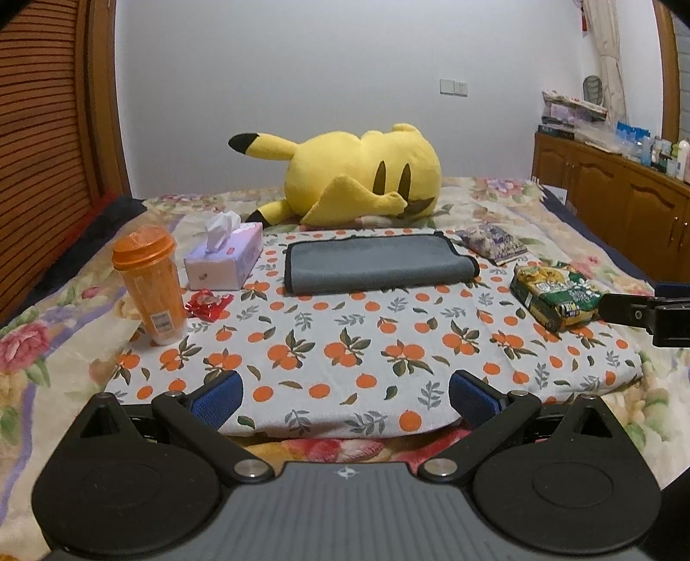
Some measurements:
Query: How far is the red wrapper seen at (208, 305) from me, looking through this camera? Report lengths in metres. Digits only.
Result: 0.412
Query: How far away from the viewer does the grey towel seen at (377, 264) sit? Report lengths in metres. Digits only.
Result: 0.490
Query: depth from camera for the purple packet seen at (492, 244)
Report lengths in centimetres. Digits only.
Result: 54.5
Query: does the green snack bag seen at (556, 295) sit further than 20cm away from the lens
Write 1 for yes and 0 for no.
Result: 1
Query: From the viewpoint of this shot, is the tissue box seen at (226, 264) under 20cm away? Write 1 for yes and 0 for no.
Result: 0
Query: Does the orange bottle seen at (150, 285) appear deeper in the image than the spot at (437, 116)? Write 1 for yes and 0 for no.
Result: 0
